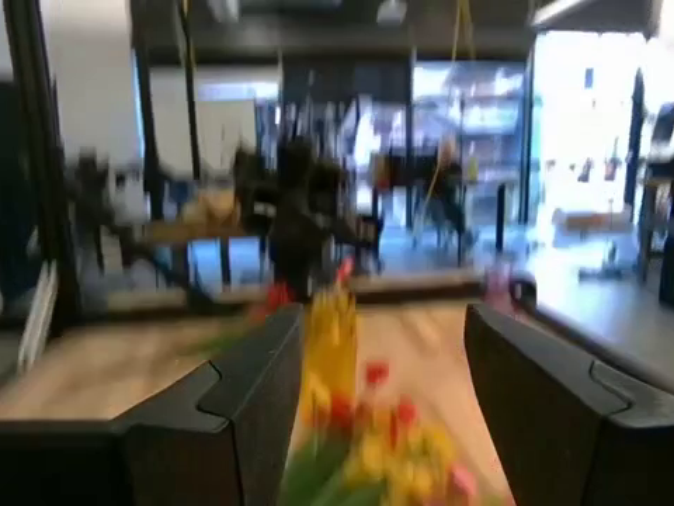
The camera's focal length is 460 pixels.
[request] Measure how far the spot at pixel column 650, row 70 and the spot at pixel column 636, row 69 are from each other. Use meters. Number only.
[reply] 0.19
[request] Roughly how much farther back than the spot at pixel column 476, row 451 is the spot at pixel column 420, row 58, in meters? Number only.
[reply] 4.06
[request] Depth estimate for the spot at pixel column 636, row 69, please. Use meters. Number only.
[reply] 4.54
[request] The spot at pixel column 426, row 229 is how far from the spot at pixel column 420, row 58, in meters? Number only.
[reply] 1.70
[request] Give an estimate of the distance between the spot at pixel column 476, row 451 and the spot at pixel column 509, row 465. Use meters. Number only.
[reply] 0.36
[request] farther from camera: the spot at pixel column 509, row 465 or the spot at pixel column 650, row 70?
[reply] spot at pixel column 650, row 70
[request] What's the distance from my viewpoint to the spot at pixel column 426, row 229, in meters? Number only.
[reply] 4.57
